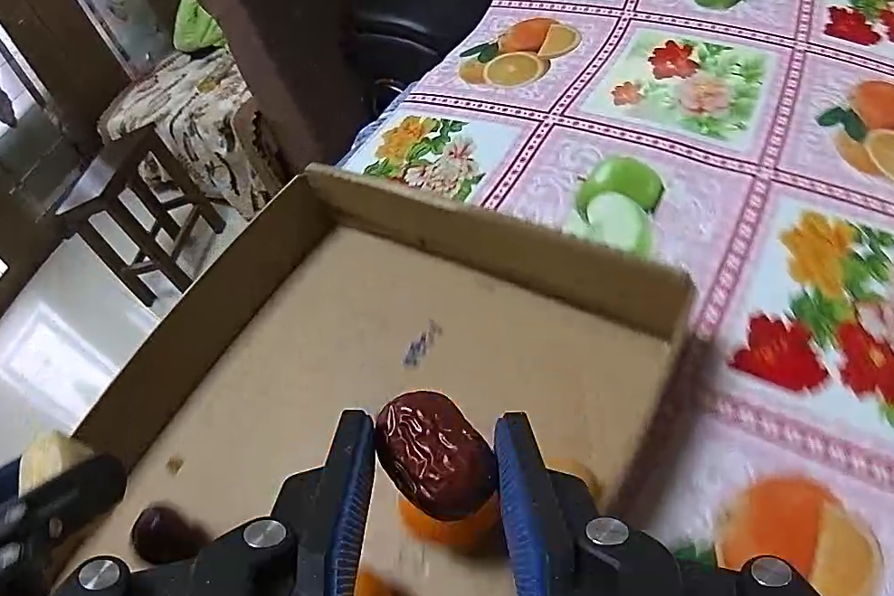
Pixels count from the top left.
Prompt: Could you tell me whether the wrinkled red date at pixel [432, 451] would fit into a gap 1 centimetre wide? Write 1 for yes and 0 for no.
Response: 0

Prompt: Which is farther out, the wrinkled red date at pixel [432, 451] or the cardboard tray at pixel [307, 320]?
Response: The cardboard tray, by depth.

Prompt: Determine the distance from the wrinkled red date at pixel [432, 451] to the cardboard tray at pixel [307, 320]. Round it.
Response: About 16 centimetres.

